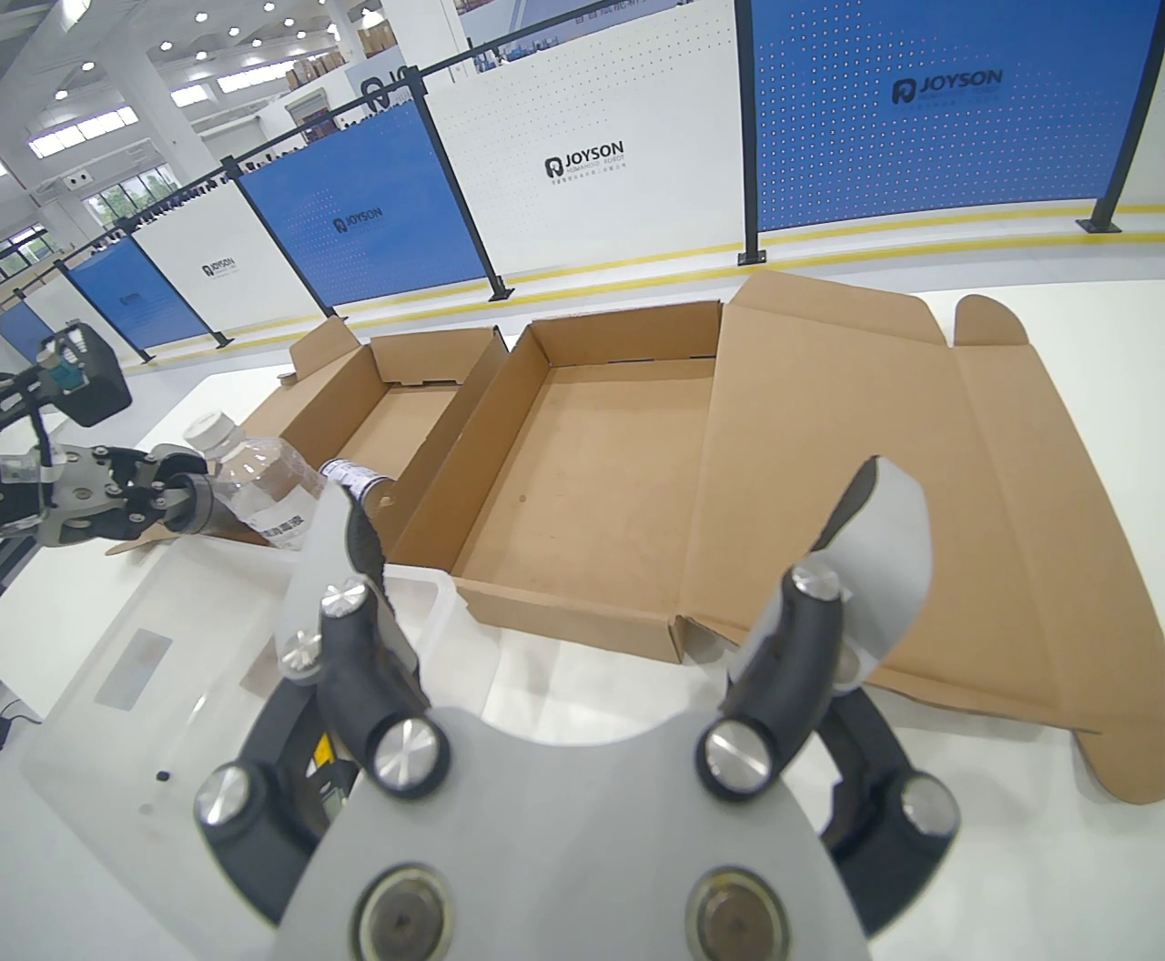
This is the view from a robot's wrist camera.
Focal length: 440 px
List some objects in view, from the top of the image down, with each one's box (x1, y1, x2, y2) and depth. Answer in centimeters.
1. open cardboard box: [392, 271, 1165, 803]; 38.7 cm
2. open cardboard box: [243, 318, 507, 552]; 57.9 cm
3. clear plastic bin: [24, 537, 499, 961]; 34.0 cm

